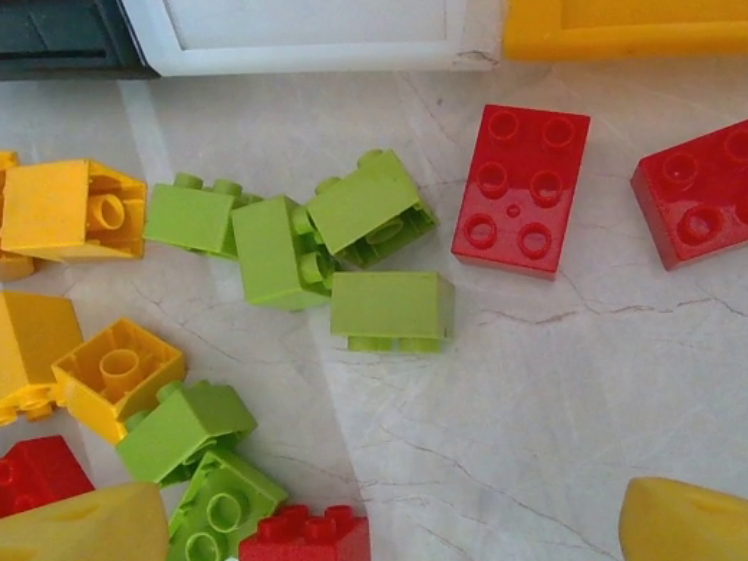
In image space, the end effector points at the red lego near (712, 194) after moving up.
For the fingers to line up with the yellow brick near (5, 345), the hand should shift 13.8 centimetres to the left.
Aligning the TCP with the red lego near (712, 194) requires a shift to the right.
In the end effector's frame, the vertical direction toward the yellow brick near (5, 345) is down.
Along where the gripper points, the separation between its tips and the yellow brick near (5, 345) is 10.4 centimetres.
